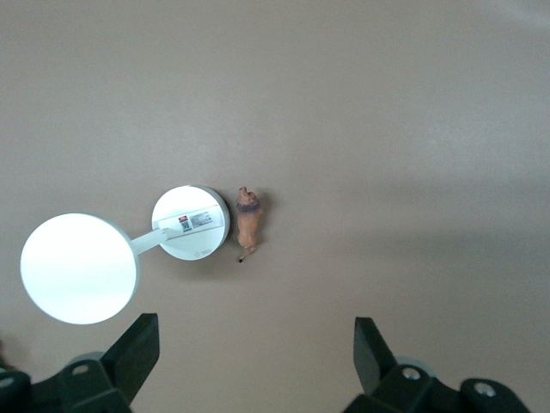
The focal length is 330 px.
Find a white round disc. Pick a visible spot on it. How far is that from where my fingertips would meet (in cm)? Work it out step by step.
Where the fingertips would meet: pixel (256, 336), depth ≈ 16.4 cm
White round disc: pixel (79, 261), depth ≈ 33.8 cm
Ahead = object depth - fingertip depth = 33.8 - 16.4 = 17.4 cm
Right of the fingertips ≈ -19.2 cm
Down from the fingertips ≈ -0.9 cm
Total distance = √(ahead² + right² + down²) = √(17.4² + (-19.2)² + (-0.9)²) = 25.9 cm
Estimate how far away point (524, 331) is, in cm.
53.3
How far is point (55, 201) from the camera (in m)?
0.57
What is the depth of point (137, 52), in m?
0.52
